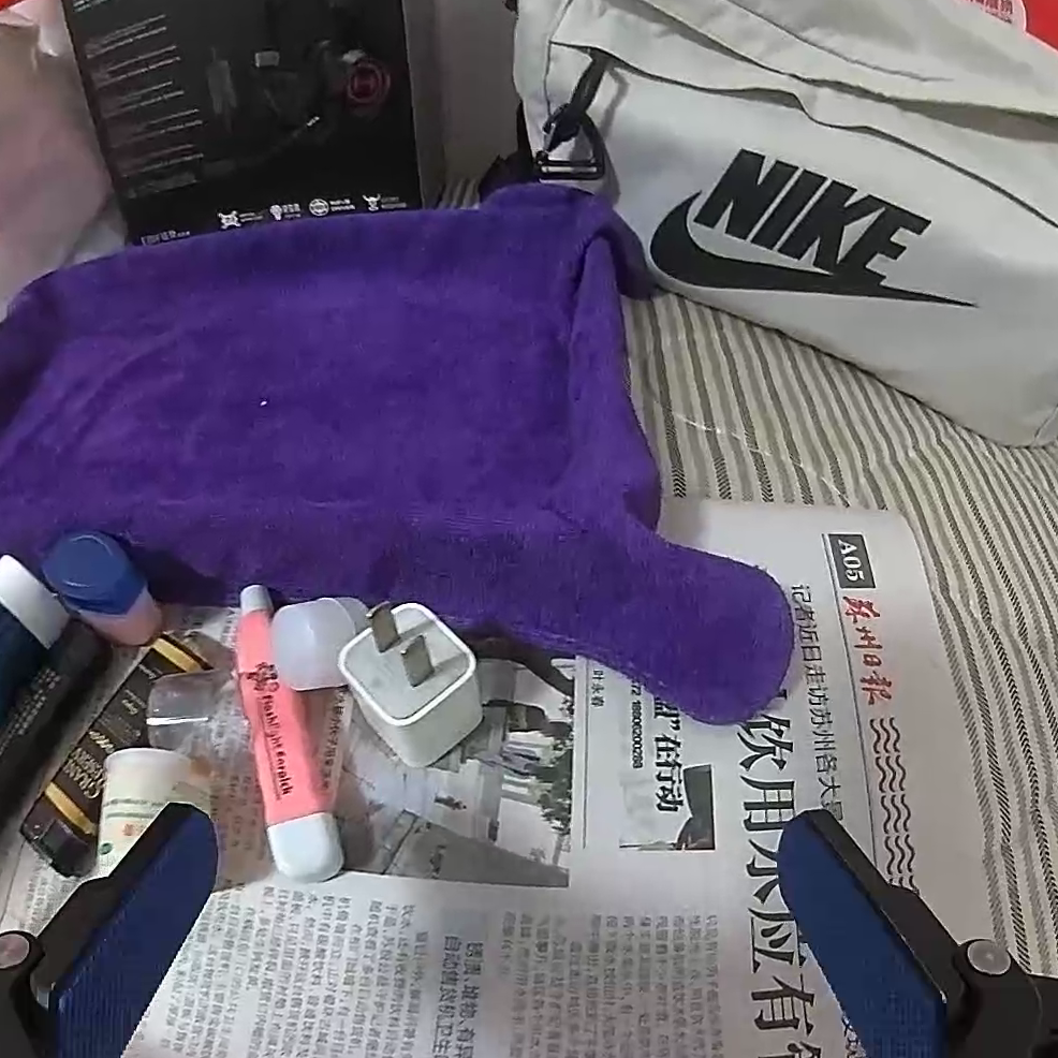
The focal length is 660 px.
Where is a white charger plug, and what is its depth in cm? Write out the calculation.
Position in the image: (410, 673)
Opposite edges: (368, 717), (461, 639)
Span in pixels = sqrt((461 - 368)**2 + (717 - 639)**2) = 121 px
Physical span ~ 2.8 cm
Depth = focal length * physical span / span in pixels = 660 * 2.8 / 121 = 15.3 cm
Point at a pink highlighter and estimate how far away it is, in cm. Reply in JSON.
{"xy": [297, 809], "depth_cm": 14.7}
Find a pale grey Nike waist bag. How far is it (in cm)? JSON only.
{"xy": [839, 156], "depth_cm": 18.2}
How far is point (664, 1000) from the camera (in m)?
0.13
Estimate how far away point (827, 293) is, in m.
0.23
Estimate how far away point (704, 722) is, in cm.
16.7
